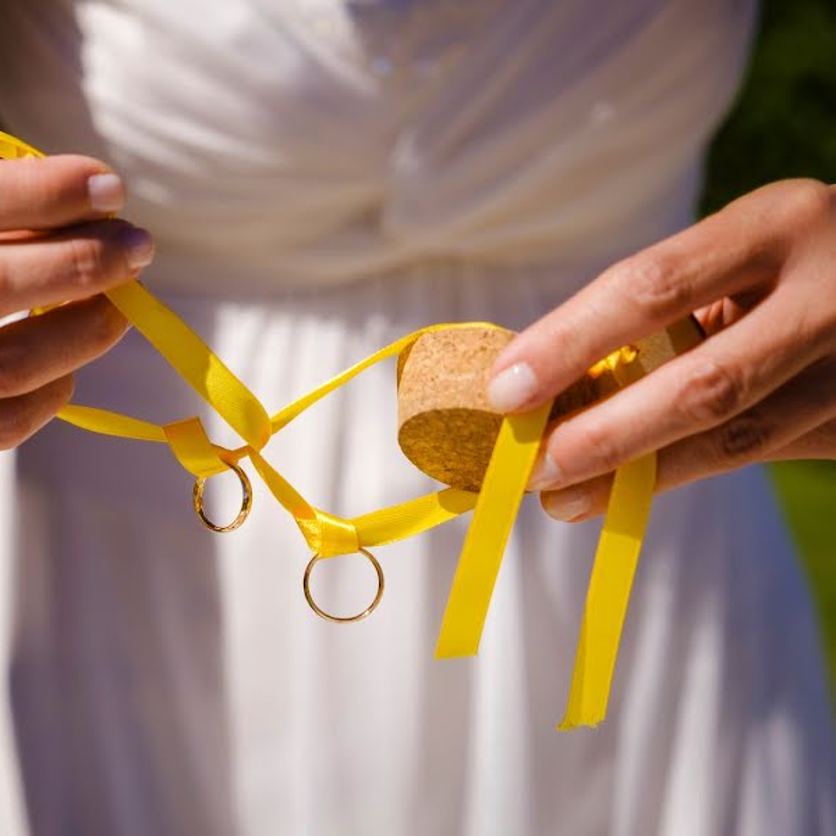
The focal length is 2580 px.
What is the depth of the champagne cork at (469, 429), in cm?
62.6
